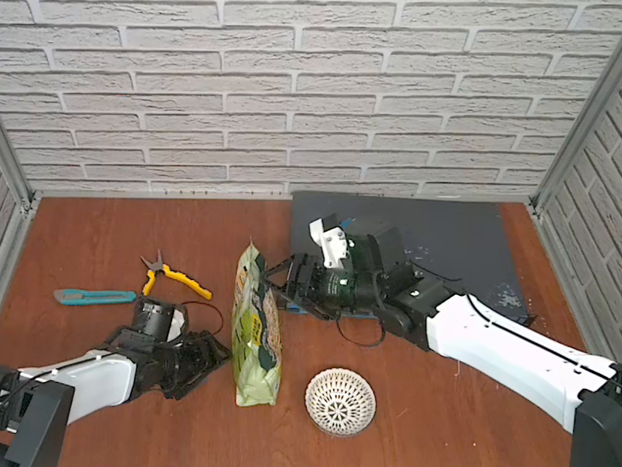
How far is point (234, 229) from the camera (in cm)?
118.2
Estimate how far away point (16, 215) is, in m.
1.26
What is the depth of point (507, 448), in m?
0.88
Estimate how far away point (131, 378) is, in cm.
67.6
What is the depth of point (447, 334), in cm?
59.4
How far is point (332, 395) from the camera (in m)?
0.92
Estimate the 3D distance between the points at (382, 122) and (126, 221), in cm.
58.8
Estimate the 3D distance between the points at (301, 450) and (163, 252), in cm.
47.6
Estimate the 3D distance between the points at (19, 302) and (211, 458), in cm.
49.3
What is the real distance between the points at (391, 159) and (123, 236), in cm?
60.9
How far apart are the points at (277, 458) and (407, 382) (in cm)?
26.6
